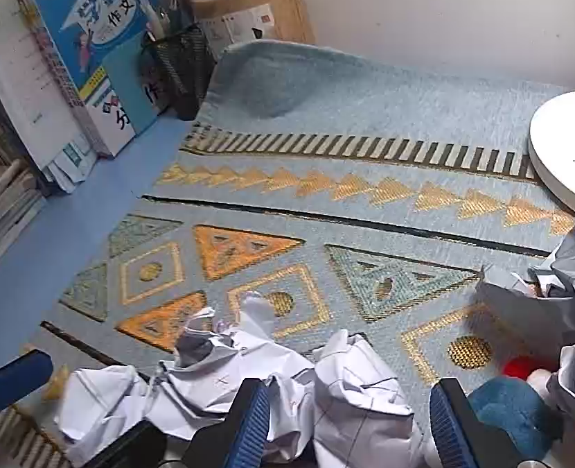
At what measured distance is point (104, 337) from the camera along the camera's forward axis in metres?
0.243

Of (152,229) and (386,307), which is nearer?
(386,307)

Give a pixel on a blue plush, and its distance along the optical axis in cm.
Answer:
(514,413), 10.5 cm

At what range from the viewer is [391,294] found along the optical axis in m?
0.202

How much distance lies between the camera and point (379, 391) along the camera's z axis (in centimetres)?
12.2

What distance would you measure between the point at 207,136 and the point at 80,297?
174mm

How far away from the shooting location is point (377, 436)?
0.116 m

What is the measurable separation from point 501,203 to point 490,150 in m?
0.054

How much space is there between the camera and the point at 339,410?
0.121 metres

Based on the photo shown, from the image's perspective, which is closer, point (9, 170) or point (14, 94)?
point (14, 94)

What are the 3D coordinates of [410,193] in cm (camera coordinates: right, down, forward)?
(7.3, -2.5, 24.9)

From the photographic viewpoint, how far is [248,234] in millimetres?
266

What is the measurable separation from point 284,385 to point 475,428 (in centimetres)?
7.2

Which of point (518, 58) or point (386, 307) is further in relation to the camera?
point (518, 58)

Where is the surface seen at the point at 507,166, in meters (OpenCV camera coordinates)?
(0.137, -0.045, 0.242)

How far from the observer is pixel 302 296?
0.218m

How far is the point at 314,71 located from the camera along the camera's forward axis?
34.4 centimetres

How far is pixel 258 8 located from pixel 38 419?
32.6 centimetres
